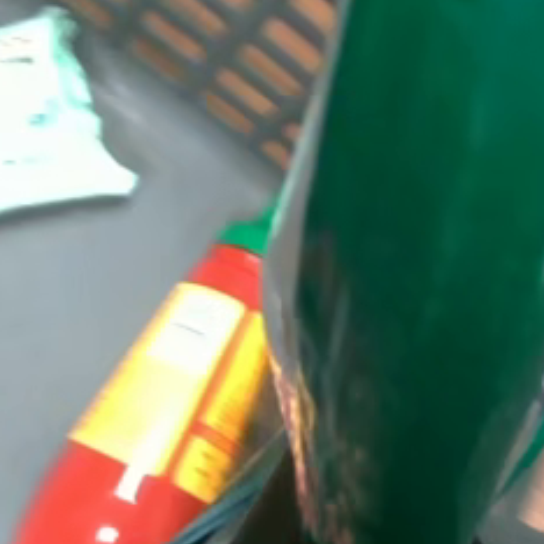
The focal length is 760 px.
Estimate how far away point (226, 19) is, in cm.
26.6
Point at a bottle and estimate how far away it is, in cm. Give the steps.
Pixel: (152, 456)
Edges: (112, 377), (236, 467)
Apparent span = √((236 − 112)² + (467 − 377)²) = 153 px
Actual span ≈ 5.6 cm
Distance from the camera = focal length × actual span ÷ apparent span = 760 × 5.6 ÷ 153 = 27.8 cm
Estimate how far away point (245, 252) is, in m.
0.305
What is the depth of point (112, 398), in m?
0.273
